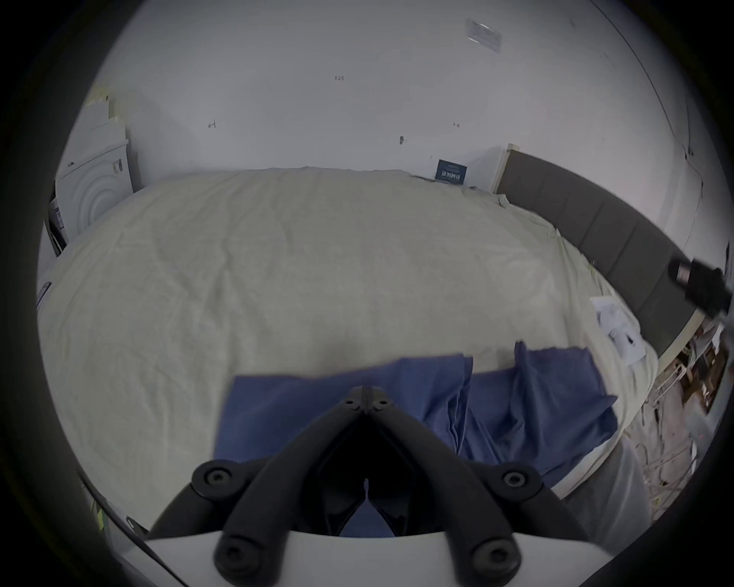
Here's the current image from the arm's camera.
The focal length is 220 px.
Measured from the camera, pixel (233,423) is 5.4 inches away.
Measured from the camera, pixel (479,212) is 24.6 inches away.
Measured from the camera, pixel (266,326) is 8.6 inches away.
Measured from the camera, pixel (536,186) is 27.4 inches away.
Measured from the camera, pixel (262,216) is 15.7 inches away.
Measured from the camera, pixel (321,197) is 20.4 inches away.
